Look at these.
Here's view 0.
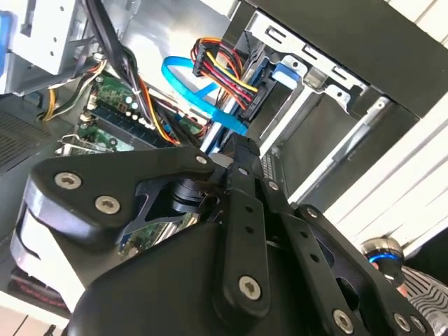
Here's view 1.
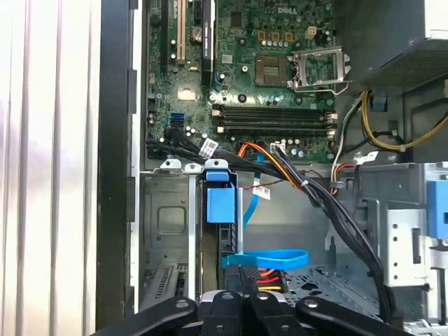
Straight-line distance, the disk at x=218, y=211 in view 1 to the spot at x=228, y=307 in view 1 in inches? The distance of the disk at x=218, y=211 in view 1 from the spot at x=228, y=307 in view 1 is about 4.0 inches.
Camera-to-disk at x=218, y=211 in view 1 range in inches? The estimated depth of the disk at x=218, y=211 in view 1 from the camera is 8.2 inches.
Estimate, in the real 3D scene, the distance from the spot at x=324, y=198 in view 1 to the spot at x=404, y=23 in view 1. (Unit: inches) The 3D distance between the spot at x=324, y=198 in view 1 and the spot at x=404, y=23 in view 1 comes to 7.2 inches.
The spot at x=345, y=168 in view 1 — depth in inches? From the lens, the spot at x=345, y=168 in view 1 is about 13.2 inches away.
